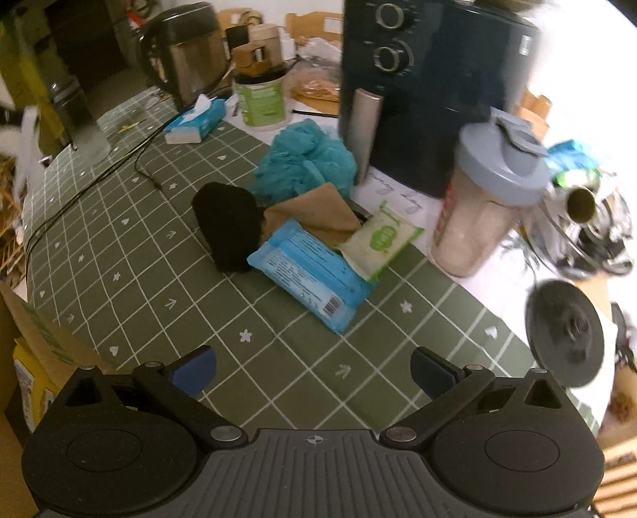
(1) How far away does the surface at [126, 307] sit from the point where this was shot?
A. 6.8 in
B. 12.4 in
Solution: B
(2) Checking: how far is the surface at [473, 110] from my camera right now?
A. 5.7 in
B. 17.4 in
C. 9.9 in
D. 3.2 in
Solution: C
(3) how far is it the surface at [321, 481] to the surface at [473, 110]
A. 4.2 in
B. 13.5 in
C. 7.6 in
Solution: B
(4) How far is it from the surface at [94, 393] over to the surface at [383, 57]?
A. 6.7 in
B. 1.6 in
C. 14.0 in
D. 3.2 in
Solution: C
(5) How far off is the surface at [321, 481] from whoever took this picture?
A. 1.0 in
B. 1.9 in
C. 0.5 in
D. 0.3 in
Solution: B
(6) How far into the scene is the surface at [411, 479], counting from the camera?
A. 3.1 in
B. 5.2 in
C. 1.8 in
Solution: C
(7) What is the direct line distance between the surface at [167, 359] and the surface at [411, 479]?
A. 11.8 in
B. 6.8 in
Solution: A
